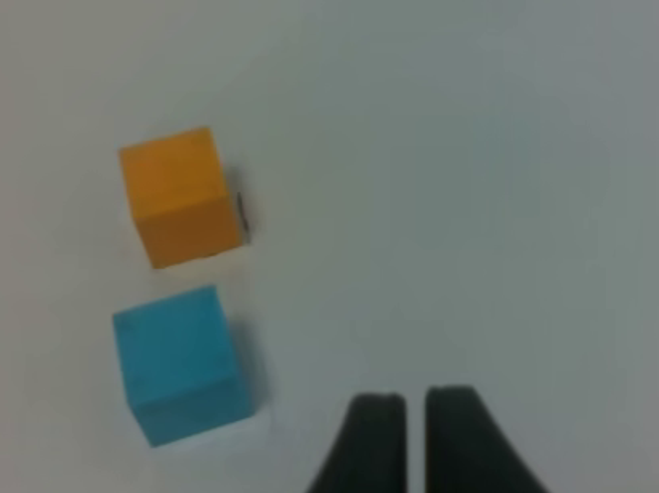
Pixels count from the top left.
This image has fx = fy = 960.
[INFO] the spot at (204, 328) camera range (inches): 14.5
[INFO] the spot at (127, 383) depth (from camera) (inches): 14.1
[INFO] the spot at (109, 287) depth (inches): 16.9
[INFO] range to the spot at (359, 112) (inches): 18.8
